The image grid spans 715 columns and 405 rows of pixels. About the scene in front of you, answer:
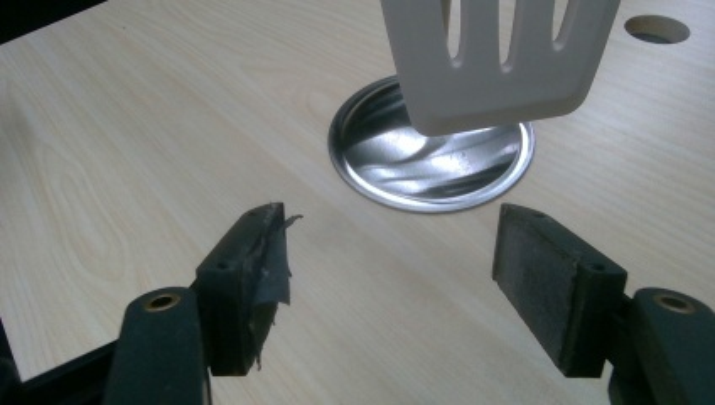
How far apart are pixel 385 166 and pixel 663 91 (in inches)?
8.77

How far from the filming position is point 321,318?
0.651ft

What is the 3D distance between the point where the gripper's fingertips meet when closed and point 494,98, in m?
0.059

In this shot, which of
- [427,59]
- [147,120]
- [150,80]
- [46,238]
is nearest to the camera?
[427,59]

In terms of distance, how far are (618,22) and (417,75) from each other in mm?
336

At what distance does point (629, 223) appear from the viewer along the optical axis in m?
0.213

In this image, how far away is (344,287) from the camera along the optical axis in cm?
20.7

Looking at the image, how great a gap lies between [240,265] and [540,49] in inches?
4.49

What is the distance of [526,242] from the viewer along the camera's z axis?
0.087m

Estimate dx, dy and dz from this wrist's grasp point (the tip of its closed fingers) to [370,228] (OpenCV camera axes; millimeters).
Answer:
(-1, 10, 116)

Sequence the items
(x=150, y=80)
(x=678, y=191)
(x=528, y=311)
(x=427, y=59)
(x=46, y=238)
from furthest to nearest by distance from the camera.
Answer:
(x=150, y=80) → (x=46, y=238) → (x=678, y=191) → (x=427, y=59) → (x=528, y=311)

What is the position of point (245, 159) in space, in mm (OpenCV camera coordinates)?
(-84, -32, 276)

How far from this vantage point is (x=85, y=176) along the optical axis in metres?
0.284

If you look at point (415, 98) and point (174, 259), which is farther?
point (174, 259)

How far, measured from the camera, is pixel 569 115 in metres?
0.269

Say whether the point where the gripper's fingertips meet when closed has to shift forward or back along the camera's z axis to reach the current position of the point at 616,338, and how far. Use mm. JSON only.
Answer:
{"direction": "back", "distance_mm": 45}

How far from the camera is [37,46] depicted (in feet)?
1.379

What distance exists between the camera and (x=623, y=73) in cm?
29.4

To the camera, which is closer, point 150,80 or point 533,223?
point 533,223

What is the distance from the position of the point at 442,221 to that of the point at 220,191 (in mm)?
155

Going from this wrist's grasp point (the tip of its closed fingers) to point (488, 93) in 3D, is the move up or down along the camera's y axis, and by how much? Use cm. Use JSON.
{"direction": "up", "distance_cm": 4.3}

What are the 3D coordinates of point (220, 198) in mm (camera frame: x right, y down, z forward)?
(-96, -3, 256)

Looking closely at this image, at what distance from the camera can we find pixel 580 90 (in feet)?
0.416

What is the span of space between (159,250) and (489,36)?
0.224 m

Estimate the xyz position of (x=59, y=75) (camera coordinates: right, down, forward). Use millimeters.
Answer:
(-309, -132, 378)

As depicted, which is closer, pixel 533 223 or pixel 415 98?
pixel 533 223

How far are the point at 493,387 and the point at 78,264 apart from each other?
0.257 metres
